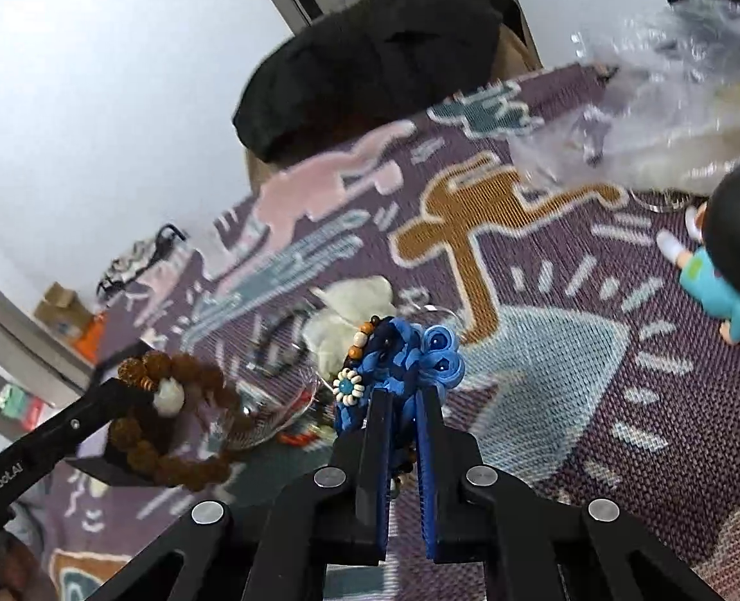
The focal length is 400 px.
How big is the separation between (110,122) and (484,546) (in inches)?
79.79

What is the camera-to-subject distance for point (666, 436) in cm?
12.7

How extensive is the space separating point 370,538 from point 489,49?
582 millimetres

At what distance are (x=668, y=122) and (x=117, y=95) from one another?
6.384 ft

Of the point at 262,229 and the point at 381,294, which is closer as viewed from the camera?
the point at 381,294

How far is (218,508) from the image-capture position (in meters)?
0.069

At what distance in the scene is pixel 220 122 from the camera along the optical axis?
1526 millimetres

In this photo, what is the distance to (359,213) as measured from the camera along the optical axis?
0.365 m

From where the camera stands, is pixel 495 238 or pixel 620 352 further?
pixel 495 238

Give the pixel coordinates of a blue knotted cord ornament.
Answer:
[414,365]

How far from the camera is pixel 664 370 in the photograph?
5.71 inches

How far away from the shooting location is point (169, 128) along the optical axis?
1.495 m

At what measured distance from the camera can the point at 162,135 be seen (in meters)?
1.515

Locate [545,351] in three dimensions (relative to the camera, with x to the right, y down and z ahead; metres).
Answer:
(0.089, 0.026, 0.187)

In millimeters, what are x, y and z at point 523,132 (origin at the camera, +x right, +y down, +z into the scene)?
(139, -155, 322)

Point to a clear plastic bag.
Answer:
(735, 114)

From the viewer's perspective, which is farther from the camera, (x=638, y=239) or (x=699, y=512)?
(x=638, y=239)

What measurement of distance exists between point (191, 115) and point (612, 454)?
1.836 m

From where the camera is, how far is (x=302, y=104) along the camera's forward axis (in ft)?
1.826
